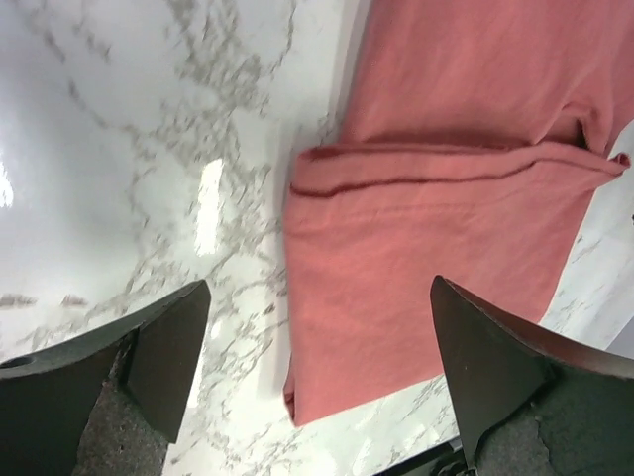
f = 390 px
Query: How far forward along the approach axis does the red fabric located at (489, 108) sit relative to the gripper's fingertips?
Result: Approx. 3.3 in.
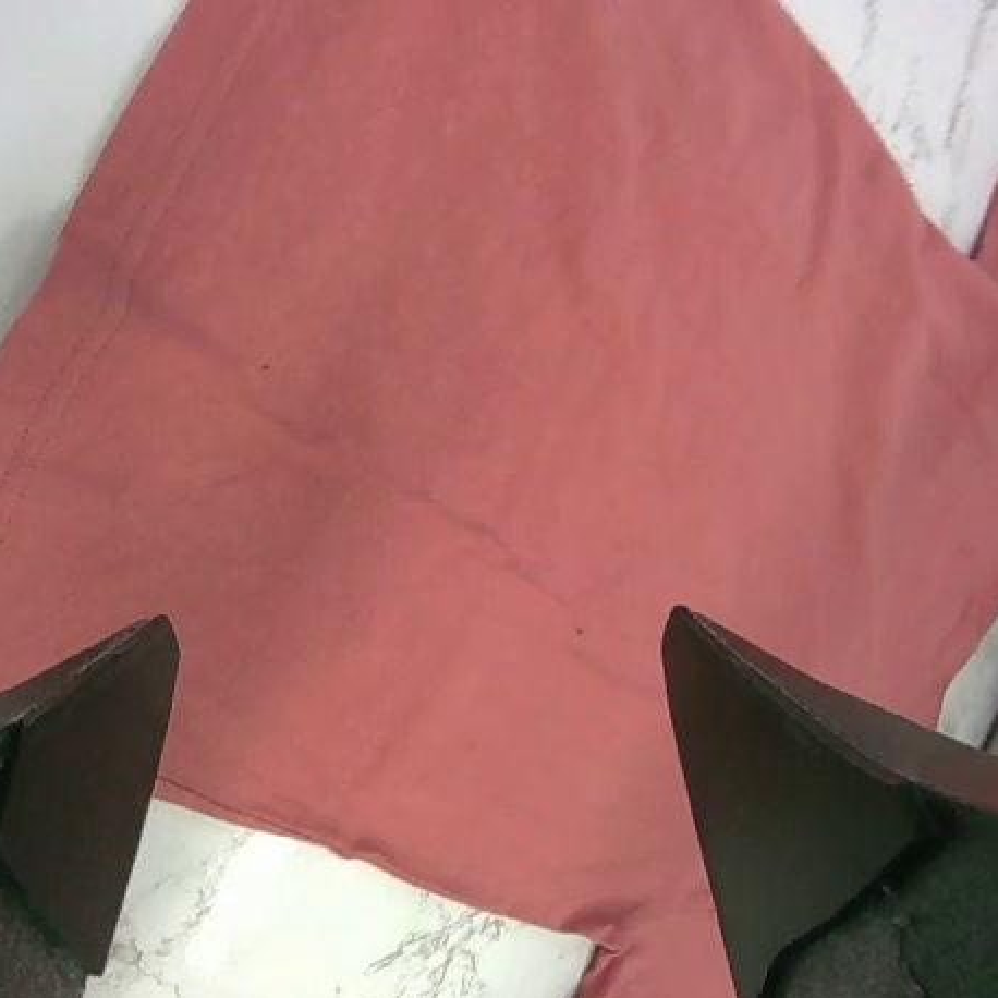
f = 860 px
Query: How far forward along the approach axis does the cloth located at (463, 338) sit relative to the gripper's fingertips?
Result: Approx. 6.8 in.
